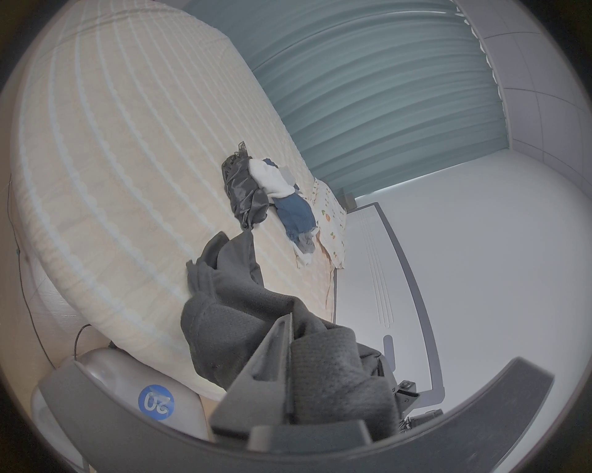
**Question:** Give an estimate of the distance between the spot at pixel <394, 283> and the spot at pixel <345, 252>.
[A] 14.3 centimetres [B] 20.4 centimetres [C] 29.2 centimetres [D] 41.7 centimetres
**Answer:** [D]

**Question:** From the camera, how far is the spot at pixel <199, 167>?
[A] 60.6 centimetres [B] 33.8 centimetres [C] 108.8 centimetres [D] 195.2 centimetres
**Answer:** [B]

**Question:** distance from camera to the spot at pixel <394, 283>?
[A] 106.2 centimetres [B] 71.2 centimetres [C] 47.8 centimetres
**Answer:** [B]

**Question:** How far is the spot at pixel <364, 289> from where the picture was taken?
[A] 78.4 centimetres [B] 25.0 centimetres [C] 44.3 centimetres [D] 138.6 centimetres
**Answer:** [A]

**Question:** What distance separates the spot at pixel <220, 143> from the camera?
[A] 127.6 centimetres [B] 42.7 centimetres [C] 220.5 centimetres [D] 73.8 centimetres
**Answer:** [B]

**Question:** Depth of the spot at pixel <370, 163> from the viewer?
[A] 95.6 centimetres [B] 40.2 centimetres [C] 147.4 centimetres [D] 62.0 centimetres
**Answer:** [C]

**Question:** Depth estimate for the spot at pixel <345, 252>, please.
[A] 69.2 centimetres [B] 107.8 centimetres [C] 28.5 centimetres [D] 44.4 centimetres
**Answer:** [B]

**Question:** Distance of the spot at pixel <220, 143> relative to the spot at pixel <364, 289>?
[A] 90.1 centimetres [B] 164.7 centimetres [C] 301.3 centimetres
**Answer:** [A]

